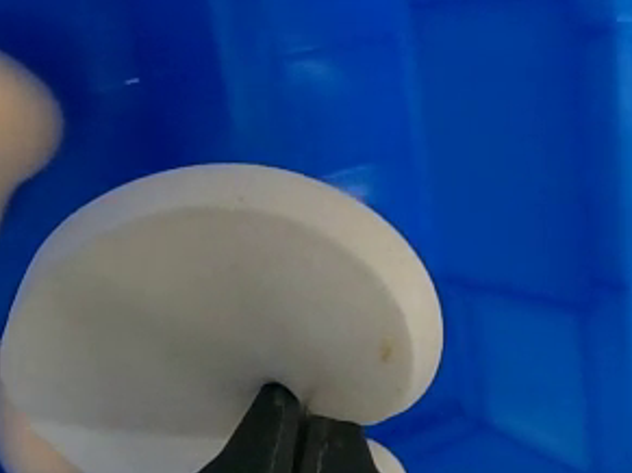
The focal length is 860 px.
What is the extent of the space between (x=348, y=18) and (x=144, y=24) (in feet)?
0.192

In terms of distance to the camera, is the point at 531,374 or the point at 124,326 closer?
the point at 124,326

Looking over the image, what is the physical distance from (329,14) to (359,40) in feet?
0.038

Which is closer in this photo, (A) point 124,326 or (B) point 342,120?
(A) point 124,326

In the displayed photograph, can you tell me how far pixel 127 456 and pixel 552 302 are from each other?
12.6cm

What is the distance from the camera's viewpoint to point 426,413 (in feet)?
0.887

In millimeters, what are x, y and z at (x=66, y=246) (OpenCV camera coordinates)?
(-39, 2, 135)

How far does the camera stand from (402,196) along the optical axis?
0.849 ft

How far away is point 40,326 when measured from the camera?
5.44 inches

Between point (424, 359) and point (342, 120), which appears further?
point (342, 120)

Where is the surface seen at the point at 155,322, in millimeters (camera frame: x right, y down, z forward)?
(-25, 14, 133)

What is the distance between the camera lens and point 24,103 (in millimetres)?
170

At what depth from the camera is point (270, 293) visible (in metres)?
0.129

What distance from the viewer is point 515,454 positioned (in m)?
0.244

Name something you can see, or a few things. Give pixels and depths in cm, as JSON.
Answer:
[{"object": "blue divided plastic tray", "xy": [513, 48], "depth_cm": 21.5}]

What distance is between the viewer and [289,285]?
0.128m

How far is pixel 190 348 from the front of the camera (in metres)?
0.134

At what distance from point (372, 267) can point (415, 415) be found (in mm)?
155
